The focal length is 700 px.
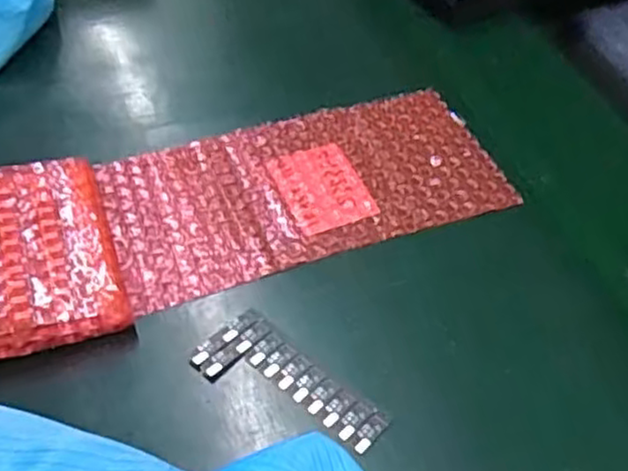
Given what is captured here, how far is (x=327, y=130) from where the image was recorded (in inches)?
18.96

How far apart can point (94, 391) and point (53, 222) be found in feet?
0.34

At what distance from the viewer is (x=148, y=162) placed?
459 millimetres

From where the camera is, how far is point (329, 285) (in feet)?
1.29

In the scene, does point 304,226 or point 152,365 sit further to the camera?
point 304,226

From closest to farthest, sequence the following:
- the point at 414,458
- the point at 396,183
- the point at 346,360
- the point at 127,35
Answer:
the point at 414,458
the point at 346,360
the point at 396,183
the point at 127,35

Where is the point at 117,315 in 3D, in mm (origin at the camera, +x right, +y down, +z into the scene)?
(-99, 41, 363)

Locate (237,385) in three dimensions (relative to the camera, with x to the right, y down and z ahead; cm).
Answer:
(-3.8, 7.5, 35.3)

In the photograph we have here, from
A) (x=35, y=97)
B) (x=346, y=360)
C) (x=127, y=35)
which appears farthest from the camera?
(x=127, y=35)

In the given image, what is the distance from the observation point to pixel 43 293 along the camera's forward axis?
36.5 centimetres

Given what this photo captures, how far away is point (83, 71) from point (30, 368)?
0.26 metres

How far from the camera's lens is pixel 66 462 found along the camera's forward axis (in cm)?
24.2

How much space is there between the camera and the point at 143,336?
371mm

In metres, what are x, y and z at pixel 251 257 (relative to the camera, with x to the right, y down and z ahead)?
(-0.035, 0.013, 0.407)

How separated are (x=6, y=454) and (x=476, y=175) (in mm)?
317

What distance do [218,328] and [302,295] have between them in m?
0.05

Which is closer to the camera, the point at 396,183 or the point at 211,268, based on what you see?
the point at 211,268

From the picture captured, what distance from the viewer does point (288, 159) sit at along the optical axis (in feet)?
1.52

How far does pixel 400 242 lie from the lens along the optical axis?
41.6 centimetres

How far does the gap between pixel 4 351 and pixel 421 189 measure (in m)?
0.25

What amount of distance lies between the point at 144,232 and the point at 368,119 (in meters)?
0.17

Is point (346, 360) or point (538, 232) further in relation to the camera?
point (538, 232)

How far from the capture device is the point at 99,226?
0.40 meters
